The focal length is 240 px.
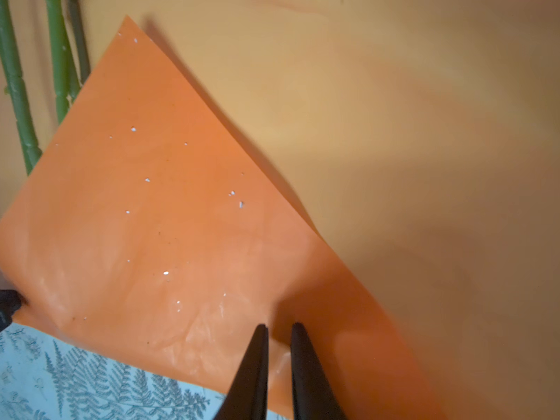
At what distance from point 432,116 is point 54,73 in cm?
18.2

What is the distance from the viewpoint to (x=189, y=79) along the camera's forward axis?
0.329 feet

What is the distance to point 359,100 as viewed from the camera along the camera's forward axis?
0.078m

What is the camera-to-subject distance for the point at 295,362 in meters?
0.075

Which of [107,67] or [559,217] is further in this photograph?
[107,67]

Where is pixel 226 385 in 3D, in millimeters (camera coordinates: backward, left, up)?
(-113, 25, -77)

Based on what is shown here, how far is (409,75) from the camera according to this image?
0.235ft

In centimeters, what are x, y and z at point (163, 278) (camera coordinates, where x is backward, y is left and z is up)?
(-11.1, 5.5, -3.0)

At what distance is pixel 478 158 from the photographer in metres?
0.068

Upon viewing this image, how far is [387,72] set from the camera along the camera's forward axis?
74mm

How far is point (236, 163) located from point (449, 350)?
0.097m

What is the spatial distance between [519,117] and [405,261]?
0.161 ft

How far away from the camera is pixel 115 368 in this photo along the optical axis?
0.151m

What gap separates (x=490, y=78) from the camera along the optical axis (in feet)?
0.213

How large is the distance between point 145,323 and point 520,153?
15.8 centimetres

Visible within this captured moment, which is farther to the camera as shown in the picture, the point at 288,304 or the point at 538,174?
the point at 288,304

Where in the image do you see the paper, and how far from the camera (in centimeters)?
(166, 218), 10.7 centimeters
